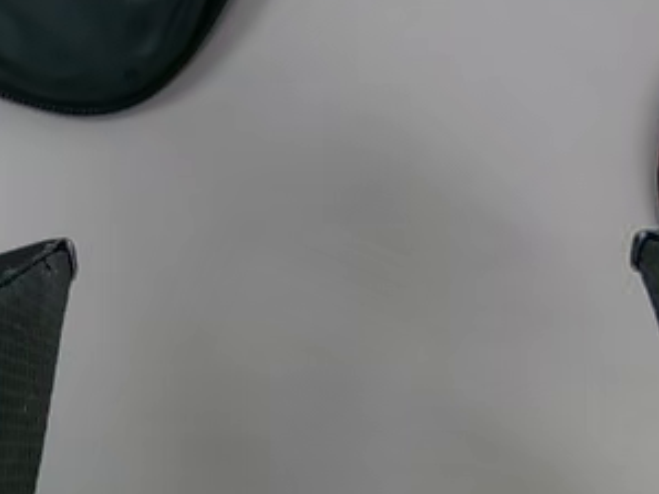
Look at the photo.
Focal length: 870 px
Seen from the camera, the point at x=93, y=104 lies at a depth of 23.3 cm.
The point at x=132, y=12 sits 24.7 cm from the camera.
In camera coordinates, the point at x=16, y=301 has a depth of 8.3 cm.
Seen from the camera, the point at x=222, y=121 lies at a depth of 23.6 cm.
From where the picture was taken, the point at x=258, y=62 is about 24.7 cm away.
A straight line from the point at x=16, y=301 to the point at x=253, y=88 would be 16.8 cm long.
The point at x=23, y=459 and the point at x=253, y=88 differ in depth, and the closer of them is the point at x=23, y=459.
